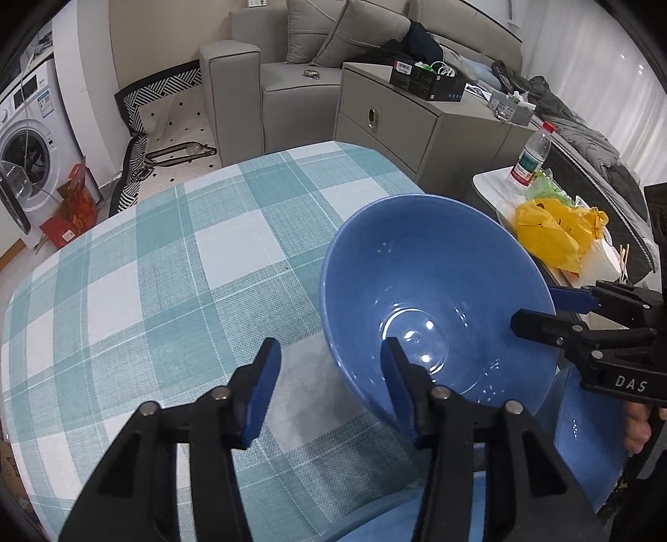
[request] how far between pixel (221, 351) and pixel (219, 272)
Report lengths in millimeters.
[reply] Somewhere around 75mm.
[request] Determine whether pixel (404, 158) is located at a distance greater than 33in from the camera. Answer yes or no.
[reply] No.
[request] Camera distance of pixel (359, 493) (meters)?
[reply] Depth: 0.136m.
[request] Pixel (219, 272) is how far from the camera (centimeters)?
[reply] About 22.1cm.
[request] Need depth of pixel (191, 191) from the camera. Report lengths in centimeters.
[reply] 27.5cm or so.
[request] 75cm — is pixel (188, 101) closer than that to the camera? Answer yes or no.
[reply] No.
